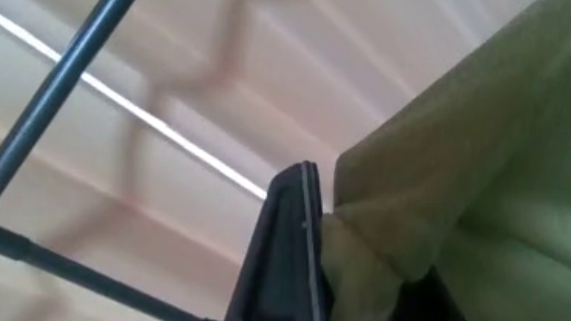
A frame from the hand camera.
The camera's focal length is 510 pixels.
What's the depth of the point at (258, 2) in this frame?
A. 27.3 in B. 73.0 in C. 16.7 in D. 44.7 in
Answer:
A
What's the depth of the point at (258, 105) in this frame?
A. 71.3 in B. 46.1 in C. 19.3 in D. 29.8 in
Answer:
D
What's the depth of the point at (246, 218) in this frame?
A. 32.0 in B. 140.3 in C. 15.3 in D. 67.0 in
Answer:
A
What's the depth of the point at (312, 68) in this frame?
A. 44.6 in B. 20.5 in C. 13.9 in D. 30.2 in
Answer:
D
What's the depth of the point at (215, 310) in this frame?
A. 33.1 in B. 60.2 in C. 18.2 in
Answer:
A
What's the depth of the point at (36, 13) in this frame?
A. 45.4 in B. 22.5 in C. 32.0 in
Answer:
B
